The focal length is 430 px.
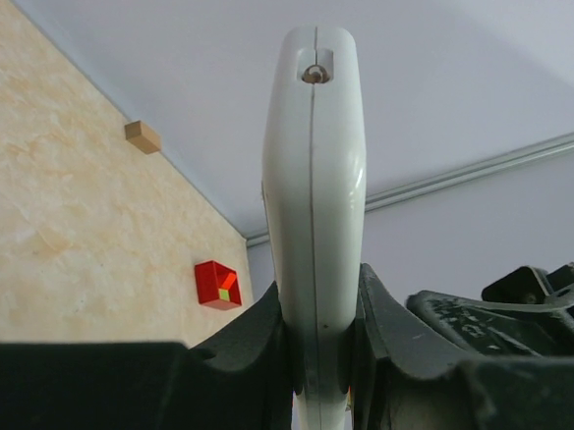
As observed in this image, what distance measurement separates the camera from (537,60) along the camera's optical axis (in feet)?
2.29

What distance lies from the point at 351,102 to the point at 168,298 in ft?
1.84

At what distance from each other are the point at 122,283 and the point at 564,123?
0.90 metres

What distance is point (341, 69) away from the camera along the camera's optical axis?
0.252 feet

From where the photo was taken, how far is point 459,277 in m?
0.86

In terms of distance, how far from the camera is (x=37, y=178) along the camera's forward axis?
1.398 ft

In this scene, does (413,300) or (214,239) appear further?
(214,239)

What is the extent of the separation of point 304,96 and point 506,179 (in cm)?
98.7

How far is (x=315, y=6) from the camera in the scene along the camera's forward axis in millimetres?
563

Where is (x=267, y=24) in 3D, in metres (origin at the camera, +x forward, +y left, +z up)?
(0.575, 0.025, 0.256)

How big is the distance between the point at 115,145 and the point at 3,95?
166 millimetres

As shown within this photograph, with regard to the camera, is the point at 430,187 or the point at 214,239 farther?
the point at 430,187

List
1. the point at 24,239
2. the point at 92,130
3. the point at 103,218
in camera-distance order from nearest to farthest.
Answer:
the point at 24,239, the point at 103,218, the point at 92,130

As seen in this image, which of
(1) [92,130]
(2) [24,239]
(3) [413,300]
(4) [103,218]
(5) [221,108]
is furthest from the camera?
(5) [221,108]

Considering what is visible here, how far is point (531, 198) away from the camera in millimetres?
884

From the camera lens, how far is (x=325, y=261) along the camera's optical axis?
0.08 metres

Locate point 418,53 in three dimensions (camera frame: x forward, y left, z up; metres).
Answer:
(0.655, -0.208, 0.256)

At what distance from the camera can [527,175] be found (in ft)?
2.99

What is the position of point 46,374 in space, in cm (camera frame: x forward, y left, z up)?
(3.4, 1.8, -1.2)

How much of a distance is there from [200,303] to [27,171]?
0.33 m

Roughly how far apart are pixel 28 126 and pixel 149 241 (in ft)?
0.67

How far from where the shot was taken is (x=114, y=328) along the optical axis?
0.47 metres
